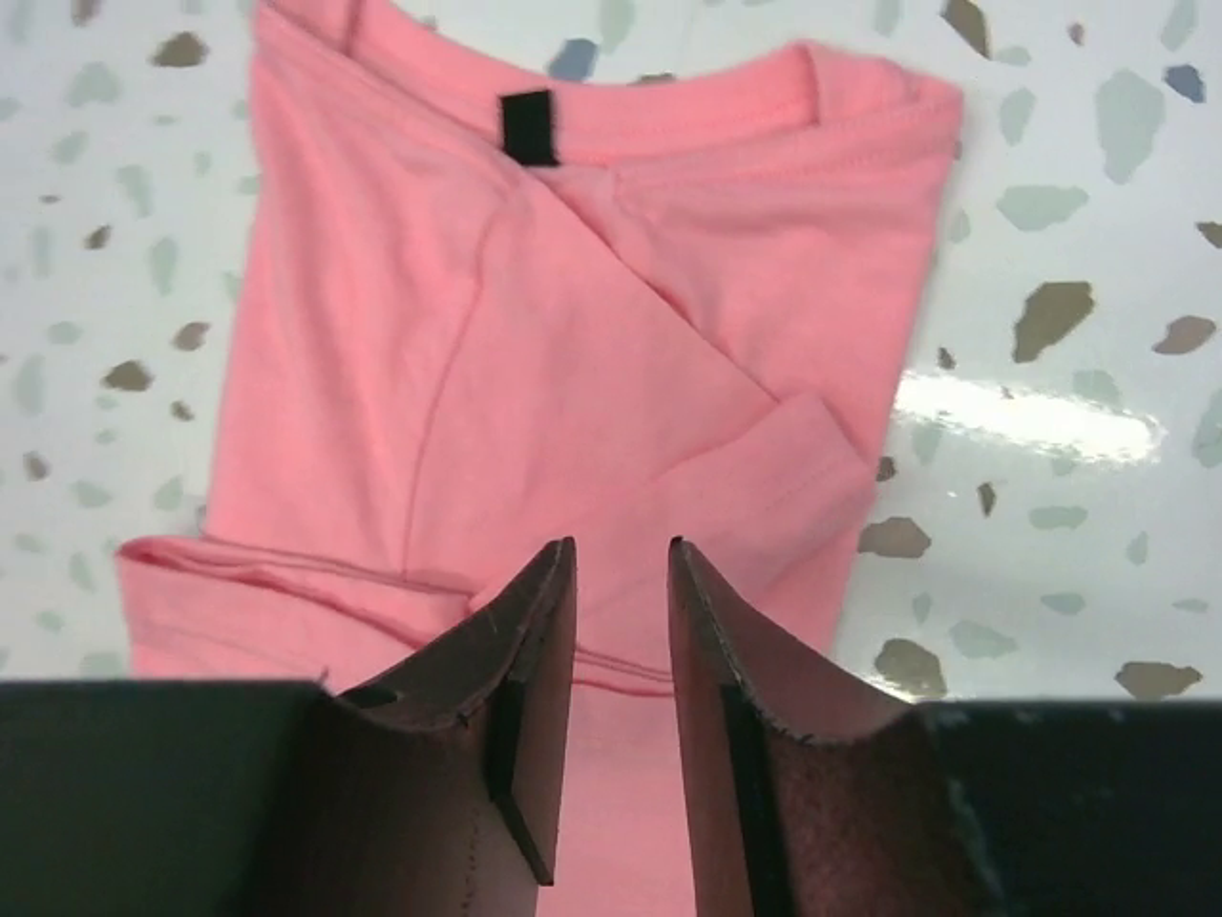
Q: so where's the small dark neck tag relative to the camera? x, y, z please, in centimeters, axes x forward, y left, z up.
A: (21.7, 2.9, 10.5)
